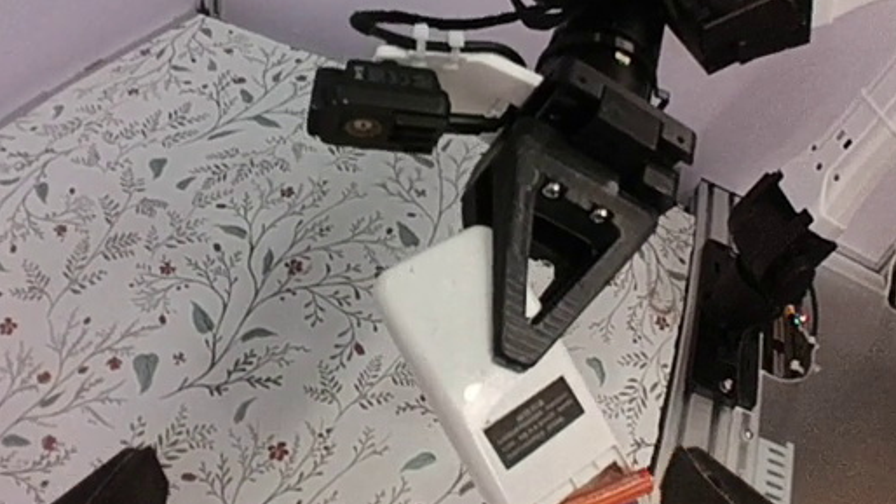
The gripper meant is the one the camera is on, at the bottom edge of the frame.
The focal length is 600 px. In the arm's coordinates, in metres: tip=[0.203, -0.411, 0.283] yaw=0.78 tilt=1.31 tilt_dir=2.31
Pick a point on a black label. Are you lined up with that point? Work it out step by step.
Black label: at (551, 408)
Spot straight below the gripper: below the picture
Gap right in the picture ≈ 0.062 m
Gap up in the picture ≈ 0.063 m
Picture right, in the arm's axes = (cos(yaw), sin(yaw)) = (cos(0.78), sin(0.78)) = (0.711, 0.703)
Picture up, in the arm's axes = (-sin(yaw), cos(yaw)) = (-0.703, 0.711)
Move = gap right × picture right + gap up × picture up = 0.062 × (0.711, 0.703) + 0.063 × (-0.703, 0.711) = (0.000, 0.088) m
Target = tip + move = (0.203, -0.411) + (0.000, 0.088) = (0.203, -0.323) m
Length of the move = √(0.000² + 0.088²) = 0.088 m
Lined up (within 0.02 m)? 0.088 ≥ 0.02, so no
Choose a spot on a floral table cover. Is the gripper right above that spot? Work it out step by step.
Floral table cover: at (145, 264)
Spot straight below the gripper: below the picture
Gap right in the picture ≈ -0.178 m
Gap up in the picture ≈ 0.270 m
Picture right, in the arm's axes = (cos(yaw), sin(yaw)) = (cos(0.78), sin(0.78)) = (0.711, 0.703)
Picture up, in the arm's axes = (-sin(yaw), cos(yaw)) = (-0.703, 0.711)
Move = gap right × picture right + gap up × picture up = -0.178 × (0.711, 0.703) + 0.270 × (-0.703, 0.711) = (-0.316, 0.067) m
Target = tip + move = (0.203, -0.411) + (-0.316, 0.067) = (-0.113, -0.344) m
Length of the move = √((-0.316)² + 0.067²) = 0.323 m
Lined up (within 0.02 m)? 0.323 ≥ 0.02, so no
